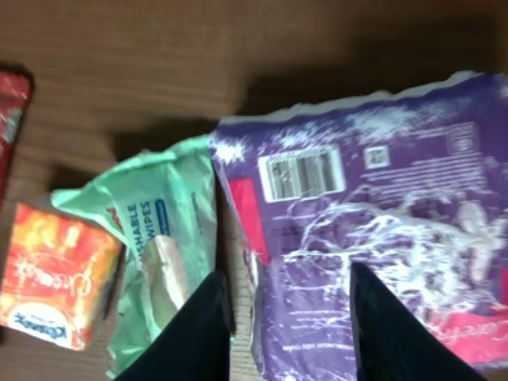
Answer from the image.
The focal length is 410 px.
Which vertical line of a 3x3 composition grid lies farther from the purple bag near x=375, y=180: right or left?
Left.
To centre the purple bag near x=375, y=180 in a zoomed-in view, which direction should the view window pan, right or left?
Right.
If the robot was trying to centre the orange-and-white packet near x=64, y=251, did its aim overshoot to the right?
Yes.
